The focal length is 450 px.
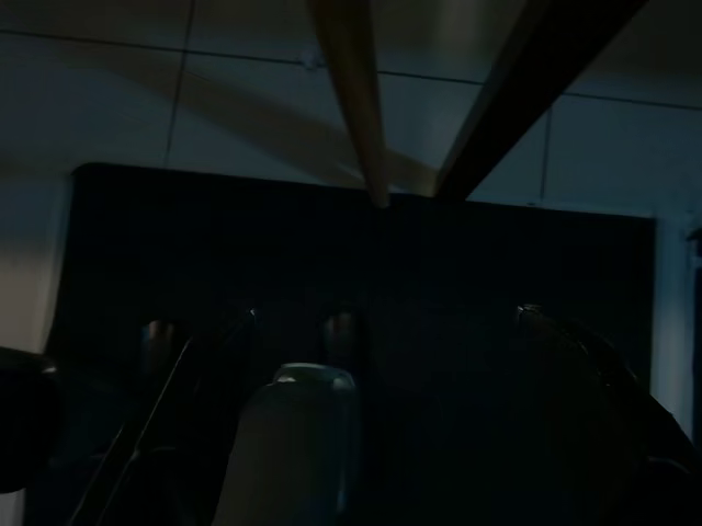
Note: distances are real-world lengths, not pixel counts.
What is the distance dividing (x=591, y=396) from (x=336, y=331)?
1.871ft

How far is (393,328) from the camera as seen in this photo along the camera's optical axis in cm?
63.8

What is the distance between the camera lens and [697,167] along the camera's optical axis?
652mm

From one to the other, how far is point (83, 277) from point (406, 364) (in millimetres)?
504

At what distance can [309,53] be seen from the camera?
0.690 metres

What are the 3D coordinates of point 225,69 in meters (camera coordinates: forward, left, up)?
(0.698, 0.203, 0.300)

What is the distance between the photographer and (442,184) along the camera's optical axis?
58.6 centimetres

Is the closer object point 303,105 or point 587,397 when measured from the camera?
point 587,397

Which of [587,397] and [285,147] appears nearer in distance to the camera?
[587,397]

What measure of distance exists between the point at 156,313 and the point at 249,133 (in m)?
0.311

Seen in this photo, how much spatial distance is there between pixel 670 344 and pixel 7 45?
114.4 cm

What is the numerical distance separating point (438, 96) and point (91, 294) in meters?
0.610

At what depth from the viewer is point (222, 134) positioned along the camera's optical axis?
0.687 m

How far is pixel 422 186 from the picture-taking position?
0.661 meters

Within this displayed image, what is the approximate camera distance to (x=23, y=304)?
663 mm

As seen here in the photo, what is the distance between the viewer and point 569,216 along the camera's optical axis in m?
0.651

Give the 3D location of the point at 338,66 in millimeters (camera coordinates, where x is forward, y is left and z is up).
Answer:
(341, 11, 149)

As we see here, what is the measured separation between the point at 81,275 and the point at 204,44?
1.357ft

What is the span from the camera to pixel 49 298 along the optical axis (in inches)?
26.07

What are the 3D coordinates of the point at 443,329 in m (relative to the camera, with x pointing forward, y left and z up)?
(0.636, -0.133, -0.105)
